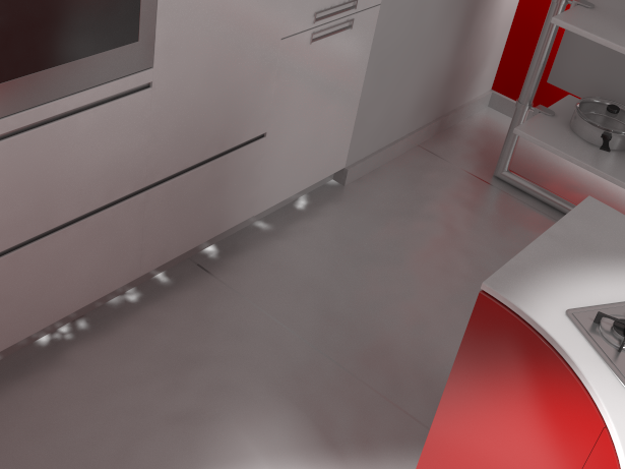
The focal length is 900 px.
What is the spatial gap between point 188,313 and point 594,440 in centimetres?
166

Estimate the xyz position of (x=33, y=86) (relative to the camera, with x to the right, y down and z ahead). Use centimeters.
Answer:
(-74, -39, 238)

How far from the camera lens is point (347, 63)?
3579 mm

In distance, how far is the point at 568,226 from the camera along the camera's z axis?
245 cm

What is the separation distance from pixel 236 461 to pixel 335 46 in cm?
161

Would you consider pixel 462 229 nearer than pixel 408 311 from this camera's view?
No

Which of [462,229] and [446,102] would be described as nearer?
[462,229]

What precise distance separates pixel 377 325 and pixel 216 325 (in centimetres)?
60

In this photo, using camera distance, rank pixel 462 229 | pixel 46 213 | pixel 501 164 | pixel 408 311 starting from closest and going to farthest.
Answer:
pixel 46 213
pixel 408 311
pixel 462 229
pixel 501 164

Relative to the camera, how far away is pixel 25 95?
2.38 m

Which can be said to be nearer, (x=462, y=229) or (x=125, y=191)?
(x=125, y=191)

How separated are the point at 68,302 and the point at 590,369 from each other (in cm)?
171

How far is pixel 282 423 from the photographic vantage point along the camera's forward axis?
289 centimetres

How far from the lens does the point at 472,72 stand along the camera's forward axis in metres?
4.58

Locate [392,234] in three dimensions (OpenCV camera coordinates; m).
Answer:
(0.34, 0.00, 3.82)

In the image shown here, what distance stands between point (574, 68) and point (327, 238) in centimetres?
149

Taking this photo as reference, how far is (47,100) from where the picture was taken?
2443 millimetres

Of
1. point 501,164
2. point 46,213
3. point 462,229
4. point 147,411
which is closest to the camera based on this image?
point 46,213

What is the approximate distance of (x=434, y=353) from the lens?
3.27 m

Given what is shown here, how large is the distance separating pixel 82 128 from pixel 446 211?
1.92 meters

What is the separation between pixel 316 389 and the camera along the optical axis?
3.03m

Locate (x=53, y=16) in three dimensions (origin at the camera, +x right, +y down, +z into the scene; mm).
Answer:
(-670, -562, 2317)

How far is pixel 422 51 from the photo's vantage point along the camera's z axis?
4.03 metres
